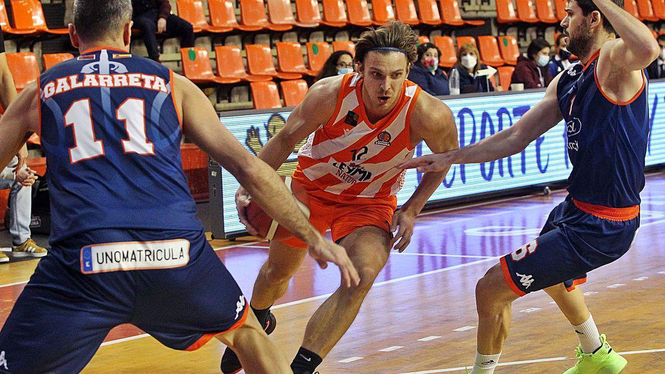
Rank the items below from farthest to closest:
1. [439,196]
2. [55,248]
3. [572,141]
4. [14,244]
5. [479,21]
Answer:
[479,21] → [439,196] → [14,244] → [572,141] → [55,248]

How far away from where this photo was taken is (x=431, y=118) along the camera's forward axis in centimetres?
455

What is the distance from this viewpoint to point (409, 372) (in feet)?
15.9

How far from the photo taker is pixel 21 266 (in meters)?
8.16

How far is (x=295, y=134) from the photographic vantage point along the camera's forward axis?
4.58 meters

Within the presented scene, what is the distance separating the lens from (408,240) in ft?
14.9

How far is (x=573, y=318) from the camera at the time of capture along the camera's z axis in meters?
4.61

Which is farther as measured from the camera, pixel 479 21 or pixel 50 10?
pixel 479 21

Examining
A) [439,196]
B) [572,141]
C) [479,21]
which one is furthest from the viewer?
[479,21]

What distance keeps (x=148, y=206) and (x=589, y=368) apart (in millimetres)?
2561

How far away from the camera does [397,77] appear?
4.47 m

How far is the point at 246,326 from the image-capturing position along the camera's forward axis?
3.34m

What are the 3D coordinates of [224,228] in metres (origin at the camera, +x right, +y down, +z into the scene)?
(-1.07, 0.40, 9.41)

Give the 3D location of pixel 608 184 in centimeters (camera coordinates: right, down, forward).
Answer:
(119, -1, 412)

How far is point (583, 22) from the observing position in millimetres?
4137

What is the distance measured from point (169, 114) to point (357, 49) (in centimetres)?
168

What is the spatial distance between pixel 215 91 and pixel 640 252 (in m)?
6.36

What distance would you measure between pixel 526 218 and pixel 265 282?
19.0ft

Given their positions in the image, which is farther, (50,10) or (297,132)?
(50,10)

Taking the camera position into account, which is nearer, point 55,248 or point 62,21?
point 55,248

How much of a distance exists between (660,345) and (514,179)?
6.84 metres

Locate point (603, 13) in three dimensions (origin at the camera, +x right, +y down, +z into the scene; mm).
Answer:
(1075, -687, 3783)

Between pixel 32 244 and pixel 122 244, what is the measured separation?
5975 millimetres
